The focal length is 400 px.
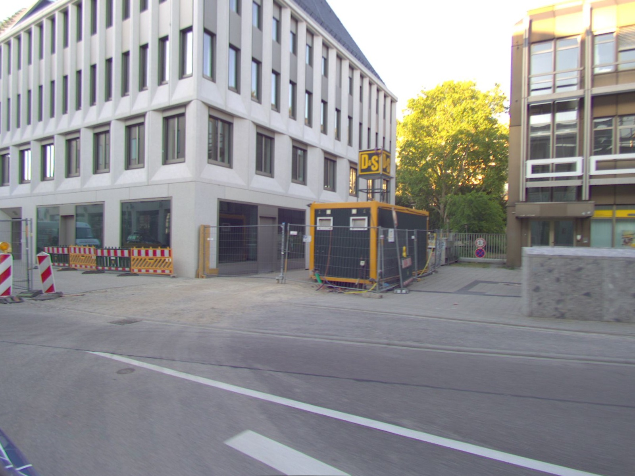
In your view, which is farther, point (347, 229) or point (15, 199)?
point (15, 199)

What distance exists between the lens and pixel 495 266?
23.3 meters

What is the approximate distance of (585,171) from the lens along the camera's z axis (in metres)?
18.2

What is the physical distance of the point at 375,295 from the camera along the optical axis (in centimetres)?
1123

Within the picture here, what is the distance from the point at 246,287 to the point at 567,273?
8.48 metres

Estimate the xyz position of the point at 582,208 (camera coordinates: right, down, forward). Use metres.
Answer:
(11.77, -1.30, 17.99)

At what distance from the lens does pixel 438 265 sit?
21909mm

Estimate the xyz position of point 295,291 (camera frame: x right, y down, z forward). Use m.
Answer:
(-0.68, 1.58, 11.90)

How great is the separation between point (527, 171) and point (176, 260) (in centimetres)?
1650

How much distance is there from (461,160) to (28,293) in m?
60.4

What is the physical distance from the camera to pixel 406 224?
15.2 m

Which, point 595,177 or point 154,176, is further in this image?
point 595,177

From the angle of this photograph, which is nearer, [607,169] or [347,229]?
[347,229]

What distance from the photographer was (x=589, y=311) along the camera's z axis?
7.62m

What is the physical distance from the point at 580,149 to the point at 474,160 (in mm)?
34582

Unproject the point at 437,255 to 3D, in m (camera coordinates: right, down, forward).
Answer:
(5.57, 0.80, 18.65)

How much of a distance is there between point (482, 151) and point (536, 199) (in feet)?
109

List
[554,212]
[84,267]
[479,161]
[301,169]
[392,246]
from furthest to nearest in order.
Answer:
[479,161], [301,169], [554,212], [84,267], [392,246]

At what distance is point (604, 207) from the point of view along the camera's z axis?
758 inches

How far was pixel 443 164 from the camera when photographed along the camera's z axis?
59.3 m

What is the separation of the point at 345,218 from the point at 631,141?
20.3 m

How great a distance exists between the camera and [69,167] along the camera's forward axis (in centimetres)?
1998

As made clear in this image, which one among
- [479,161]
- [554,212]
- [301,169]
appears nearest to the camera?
[554,212]
